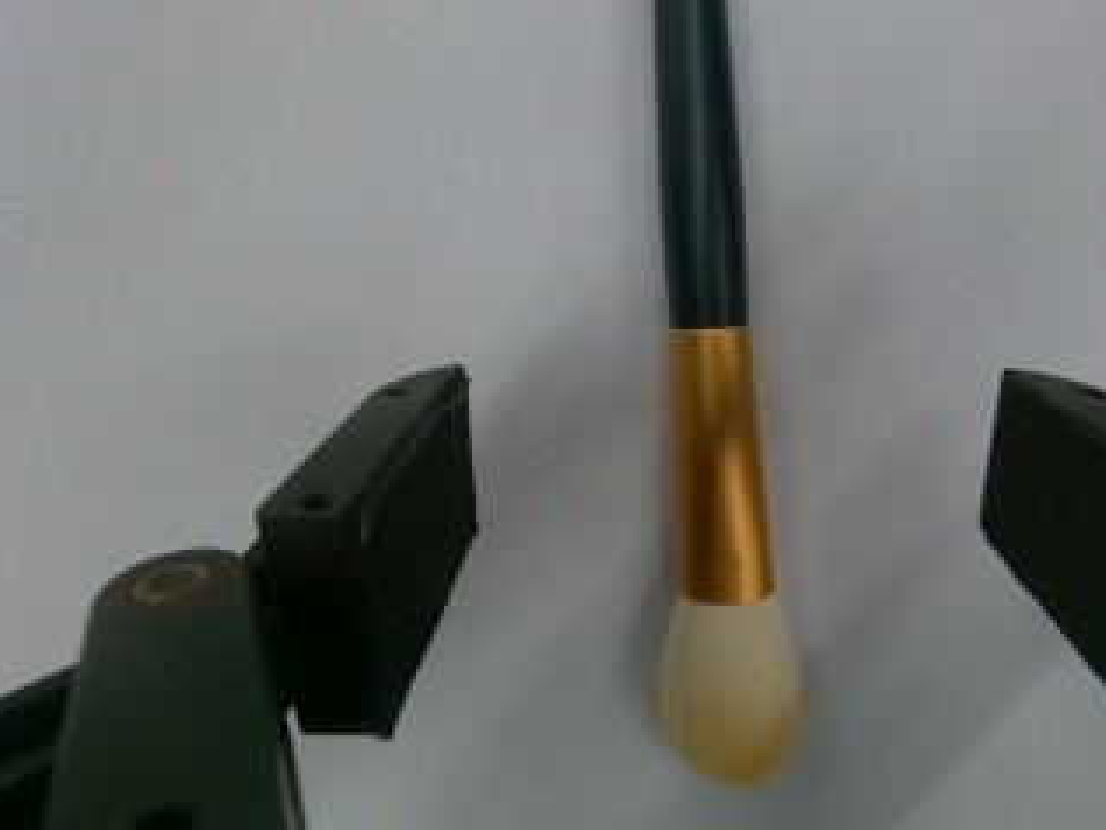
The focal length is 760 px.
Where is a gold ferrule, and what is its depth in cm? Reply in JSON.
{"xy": [722, 562], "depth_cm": 12.6}
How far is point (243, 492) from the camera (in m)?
0.13
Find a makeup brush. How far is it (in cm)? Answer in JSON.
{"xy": [729, 670], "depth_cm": 12.5}
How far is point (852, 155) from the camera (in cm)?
12.6
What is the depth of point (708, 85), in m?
0.11
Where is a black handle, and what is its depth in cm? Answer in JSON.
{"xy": [701, 243], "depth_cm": 11.7}
